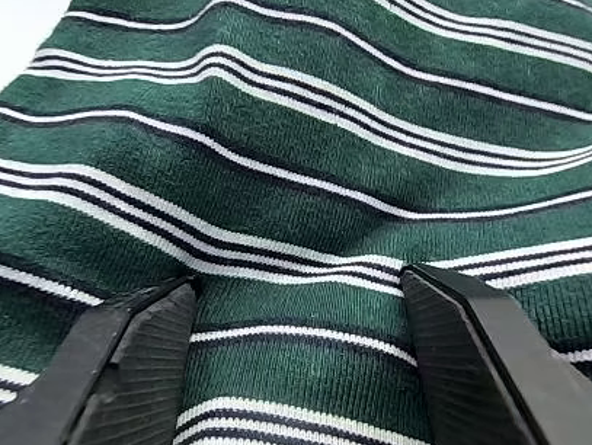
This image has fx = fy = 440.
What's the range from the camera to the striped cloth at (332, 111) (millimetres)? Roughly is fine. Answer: 116 mm
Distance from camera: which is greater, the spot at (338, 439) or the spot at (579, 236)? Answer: The spot at (579, 236)
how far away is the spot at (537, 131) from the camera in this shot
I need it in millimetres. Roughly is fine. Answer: 130 mm
